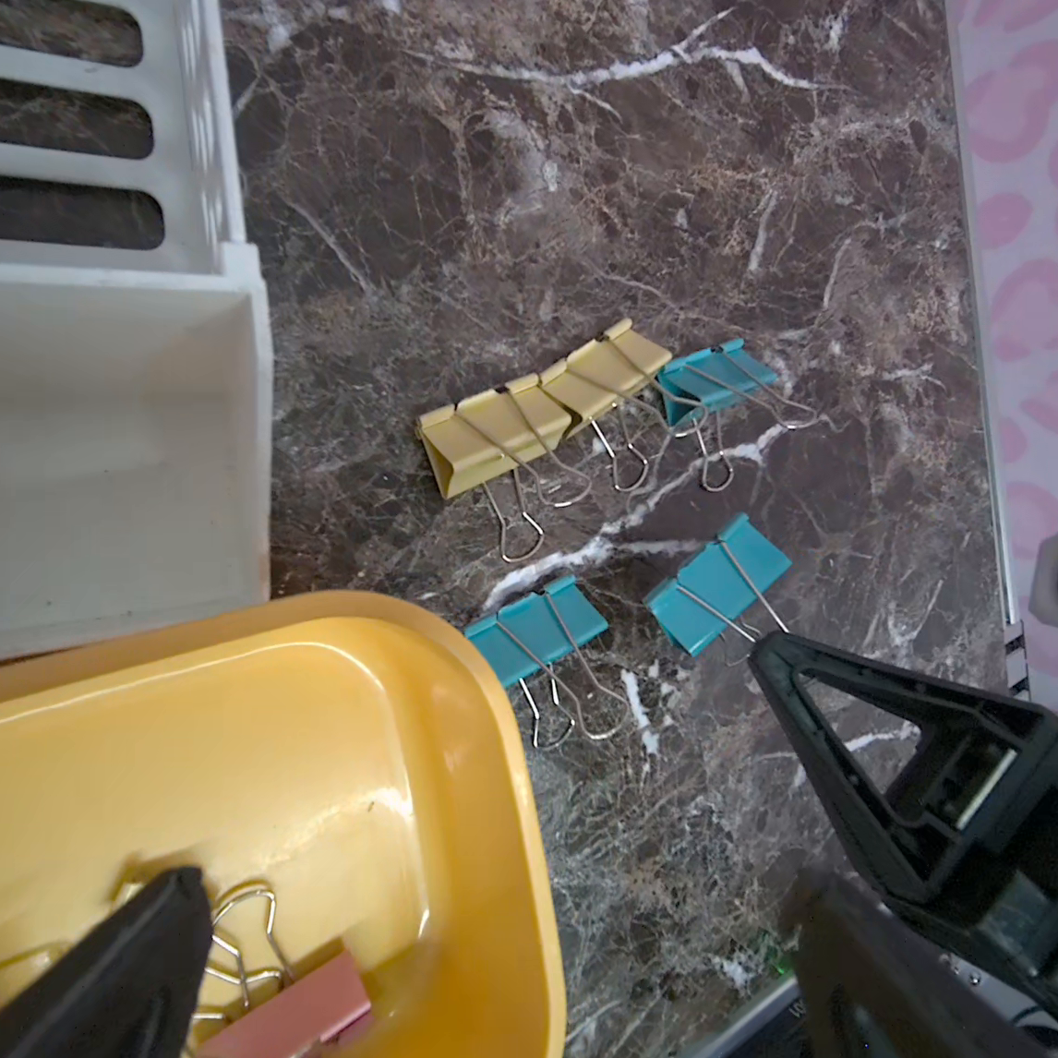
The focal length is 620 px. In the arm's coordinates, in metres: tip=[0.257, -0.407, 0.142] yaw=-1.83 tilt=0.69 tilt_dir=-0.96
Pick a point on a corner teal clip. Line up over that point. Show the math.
Corner teal clip: pixel (538, 623)
Spot straight below the gripper: (321, 734)
Error right in the picture ≈ 0.081 m
Error up in the picture ≈ 0.031 m
Picture right, in the arm's axes = (cos(yaw), sin(yaw)) = (cos(-1.83), sin(-1.83)) = (-0.256, -0.967)
Picture up, in the arm's axes = (-sin(yaw), cos(yaw)) = (0.967, -0.256)
Move = error right × picture right + error up × picture up = 0.081 × (-0.256, -0.967) + 0.031 × (0.967, -0.256) = (0.009, -0.086) m
Target = tip + move = (0.257, -0.407) + (0.009, -0.086) = (0.266, -0.493) m
Length of the move = √(0.009² + (-0.086)²) = 0.086 m
Already lined up (within 0.02 m)? 0.086 ≥ 0.02, so no
